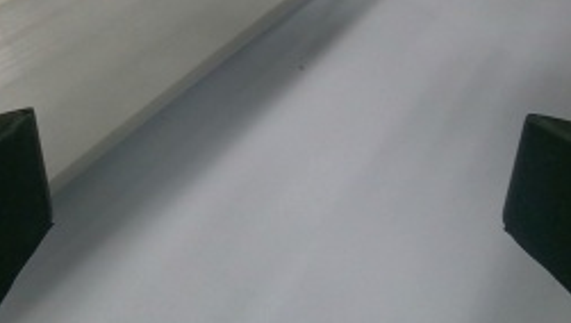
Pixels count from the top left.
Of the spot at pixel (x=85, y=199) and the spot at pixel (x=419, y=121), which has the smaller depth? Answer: the spot at pixel (x=85, y=199)
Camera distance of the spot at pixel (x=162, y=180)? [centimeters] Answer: ~25.4 centimeters
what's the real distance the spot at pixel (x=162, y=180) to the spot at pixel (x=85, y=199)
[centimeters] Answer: ~4.0 centimeters
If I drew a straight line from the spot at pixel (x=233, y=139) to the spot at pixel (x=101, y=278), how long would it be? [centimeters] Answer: ~10.1 centimeters
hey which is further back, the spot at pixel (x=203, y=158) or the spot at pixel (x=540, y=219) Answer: the spot at pixel (x=203, y=158)
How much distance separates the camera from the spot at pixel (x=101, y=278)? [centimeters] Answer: ~22.0 centimeters
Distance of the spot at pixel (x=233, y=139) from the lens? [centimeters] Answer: ~27.5 centimeters
